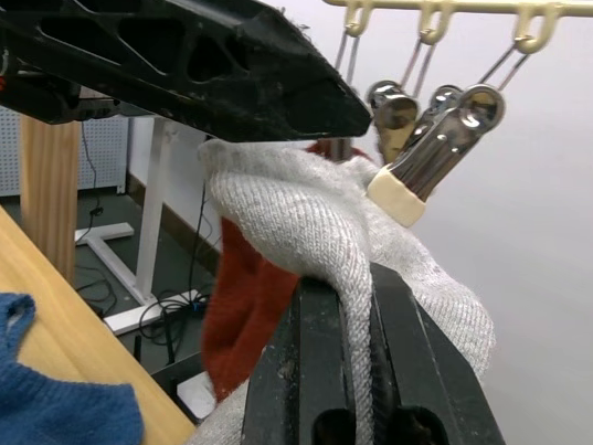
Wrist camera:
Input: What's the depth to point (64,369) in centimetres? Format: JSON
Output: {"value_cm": 29.4}
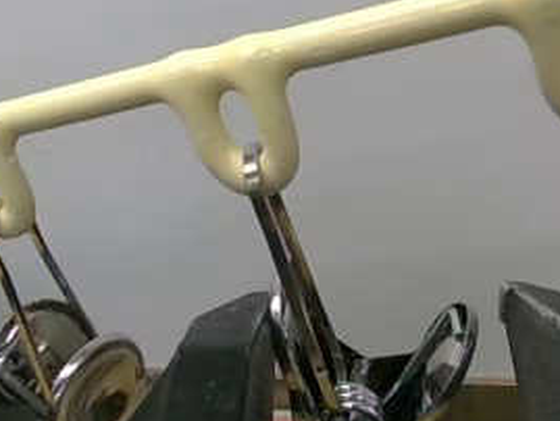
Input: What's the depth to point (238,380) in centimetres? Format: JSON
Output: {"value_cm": 7.8}
